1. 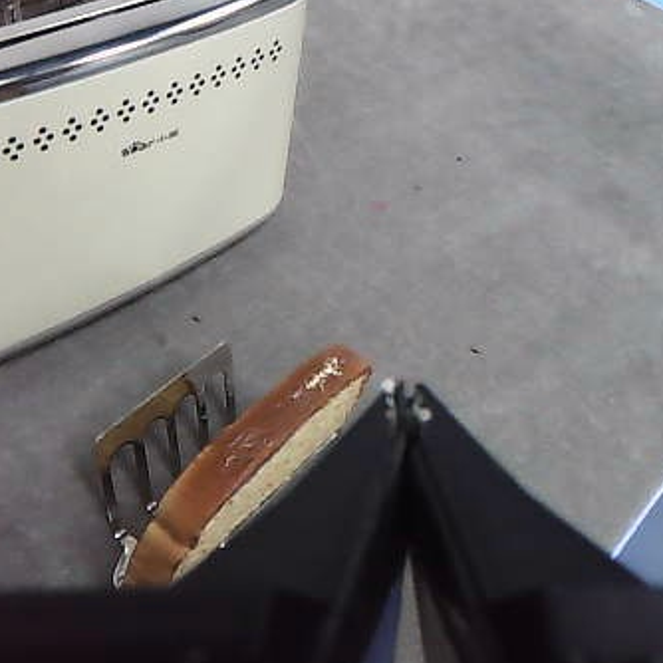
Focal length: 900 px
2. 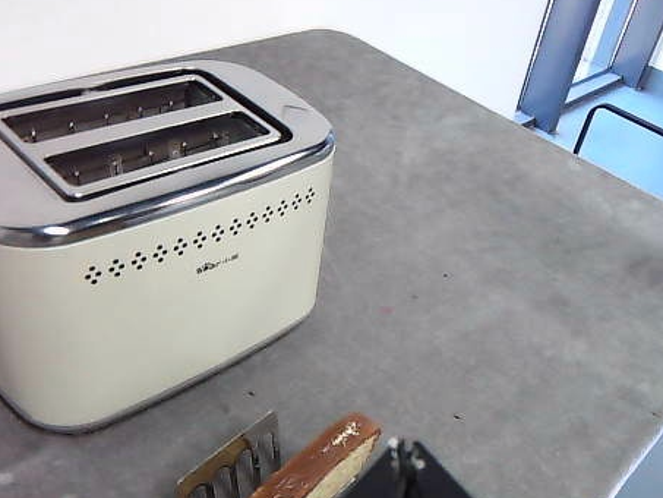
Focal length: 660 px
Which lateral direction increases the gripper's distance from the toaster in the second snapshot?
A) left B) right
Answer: B)
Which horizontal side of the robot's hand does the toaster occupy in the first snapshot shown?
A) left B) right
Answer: A)
